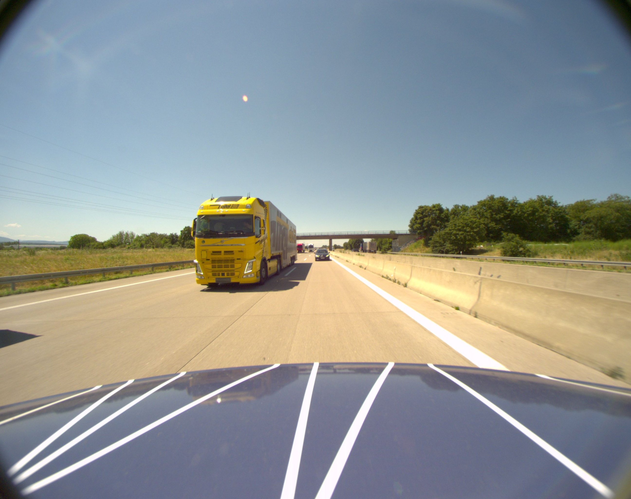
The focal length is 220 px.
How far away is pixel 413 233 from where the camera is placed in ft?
227

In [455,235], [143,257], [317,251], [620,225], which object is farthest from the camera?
[620,225]

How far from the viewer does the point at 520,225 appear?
5549 centimetres

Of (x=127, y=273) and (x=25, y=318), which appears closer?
(x=25, y=318)

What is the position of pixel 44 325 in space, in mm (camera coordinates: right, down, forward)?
(-6640, 1781, 5397)

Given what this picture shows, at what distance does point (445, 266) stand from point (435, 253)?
36639 millimetres

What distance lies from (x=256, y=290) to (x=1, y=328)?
6394 mm

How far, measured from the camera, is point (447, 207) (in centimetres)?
7157

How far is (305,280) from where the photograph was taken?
11.5m

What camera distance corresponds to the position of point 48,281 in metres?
10.7

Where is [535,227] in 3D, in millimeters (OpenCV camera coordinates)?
(52729, -5973, 53361)

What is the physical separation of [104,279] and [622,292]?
20838 millimetres

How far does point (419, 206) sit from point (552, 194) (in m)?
29.4

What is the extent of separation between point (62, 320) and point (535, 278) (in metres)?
12.3

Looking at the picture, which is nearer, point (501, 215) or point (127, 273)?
point (127, 273)

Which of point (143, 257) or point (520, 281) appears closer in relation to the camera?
point (520, 281)

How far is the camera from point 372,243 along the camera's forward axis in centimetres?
6916

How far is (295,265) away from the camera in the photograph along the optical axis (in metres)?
22.1

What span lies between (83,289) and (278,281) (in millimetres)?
9396

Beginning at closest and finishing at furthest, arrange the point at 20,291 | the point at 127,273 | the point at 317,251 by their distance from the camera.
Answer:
the point at 20,291 → the point at 127,273 → the point at 317,251

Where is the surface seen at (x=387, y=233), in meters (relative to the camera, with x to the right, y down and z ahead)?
(22.83, -5.95, 71.93)

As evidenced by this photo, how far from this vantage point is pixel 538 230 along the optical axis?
174 feet

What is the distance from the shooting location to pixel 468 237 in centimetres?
4288
